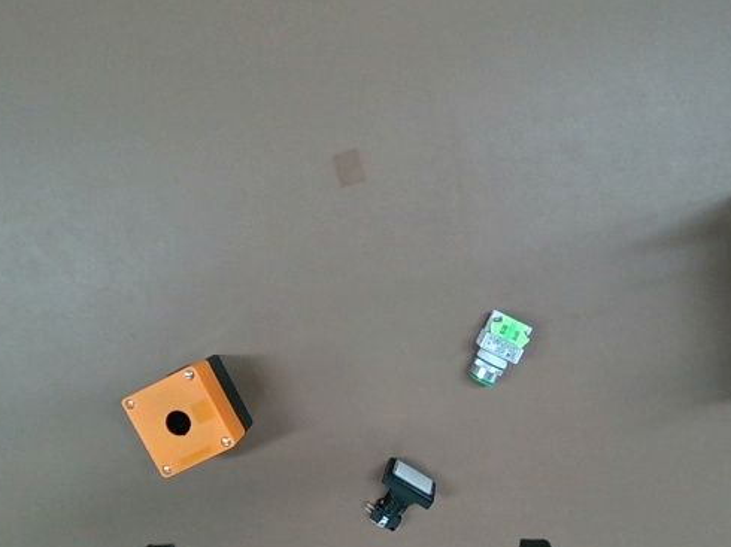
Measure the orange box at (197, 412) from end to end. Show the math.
True size ≈ 8.8 cm
Endpoints: (142, 441), (236, 392)
Apparent size = sqrt((236 - 142)^2 + (441 - 392)^2) = 106 px
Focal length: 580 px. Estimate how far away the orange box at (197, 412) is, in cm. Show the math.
Distance = focal length * true size / apparent size = 580 * 8.8 / 106 = 48.2 cm
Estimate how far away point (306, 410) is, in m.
0.54
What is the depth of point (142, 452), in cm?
55.2
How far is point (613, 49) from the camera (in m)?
0.49
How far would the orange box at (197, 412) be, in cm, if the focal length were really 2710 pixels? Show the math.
Distance = focal length * true size / apparent size = 2710 * 8.8 / 106 = 225.0 cm
